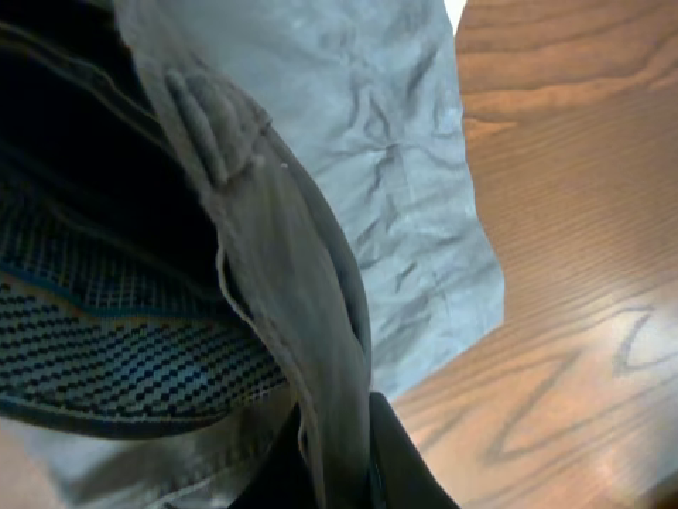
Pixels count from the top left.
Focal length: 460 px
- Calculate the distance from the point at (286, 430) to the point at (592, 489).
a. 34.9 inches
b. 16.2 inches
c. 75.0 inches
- b. 16.2 inches
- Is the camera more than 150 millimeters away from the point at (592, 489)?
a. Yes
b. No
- a. Yes
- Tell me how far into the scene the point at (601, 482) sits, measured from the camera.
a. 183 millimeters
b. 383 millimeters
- b. 383 millimeters
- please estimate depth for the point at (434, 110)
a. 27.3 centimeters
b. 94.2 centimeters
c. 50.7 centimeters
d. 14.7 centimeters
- a. 27.3 centimeters
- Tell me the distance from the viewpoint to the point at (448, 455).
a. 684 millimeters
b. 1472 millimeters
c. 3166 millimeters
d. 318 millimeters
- d. 318 millimeters
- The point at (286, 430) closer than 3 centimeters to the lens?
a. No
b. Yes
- a. No
